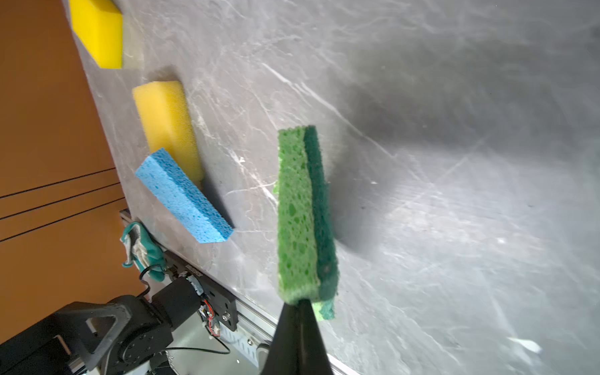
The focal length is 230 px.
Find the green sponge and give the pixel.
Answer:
(298, 211)

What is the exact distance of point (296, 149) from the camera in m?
0.111

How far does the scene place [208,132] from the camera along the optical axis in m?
0.252

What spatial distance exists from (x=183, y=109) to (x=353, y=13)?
207 millimetres

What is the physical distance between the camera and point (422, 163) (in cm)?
14.0

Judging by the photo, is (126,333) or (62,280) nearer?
(126,333)

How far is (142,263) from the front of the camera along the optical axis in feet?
1.557

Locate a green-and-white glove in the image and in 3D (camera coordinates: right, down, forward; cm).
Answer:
(140,244), at (-33.1, 10.9, 46.7)

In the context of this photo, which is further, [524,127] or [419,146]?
[419,146]

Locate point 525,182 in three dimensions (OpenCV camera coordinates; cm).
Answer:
(11.6, -0.2, 11.7)

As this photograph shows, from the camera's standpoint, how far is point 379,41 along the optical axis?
0.131 m

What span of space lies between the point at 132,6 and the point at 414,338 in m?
0.434

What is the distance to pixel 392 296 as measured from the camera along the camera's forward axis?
0.185 m

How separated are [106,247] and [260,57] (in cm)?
62.1

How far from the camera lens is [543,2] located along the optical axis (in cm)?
9.4

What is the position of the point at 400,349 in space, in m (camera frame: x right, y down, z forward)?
(0.086, 0.130, 0.199)

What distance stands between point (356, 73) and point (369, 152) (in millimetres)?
49

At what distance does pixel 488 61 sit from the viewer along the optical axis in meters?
0.109
